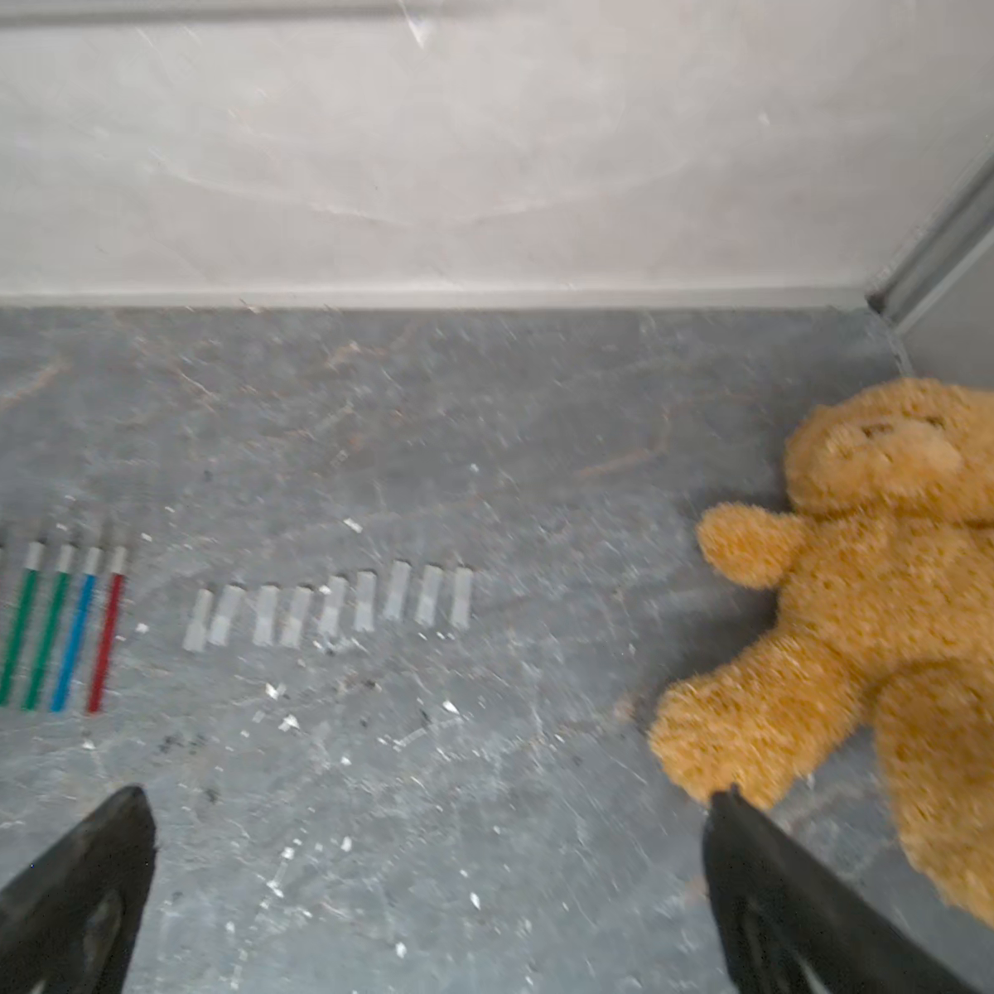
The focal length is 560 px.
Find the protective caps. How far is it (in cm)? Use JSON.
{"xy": [334, 602], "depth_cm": 40.9}
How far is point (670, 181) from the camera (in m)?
0.461
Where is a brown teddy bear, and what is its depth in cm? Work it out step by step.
Pixel: (919, 621)
Edges: (891, 809), (986, 392)
Size in the image = √((986 - 891)² + (809 - 392)²) = 428 px
Physical size ≈ 25.3 cm
Distance = focal length · physical size / size in the image = 560 · 25.3 / 428 = 33.1 cm
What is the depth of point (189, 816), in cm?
35.8
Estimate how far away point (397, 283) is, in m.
0.546
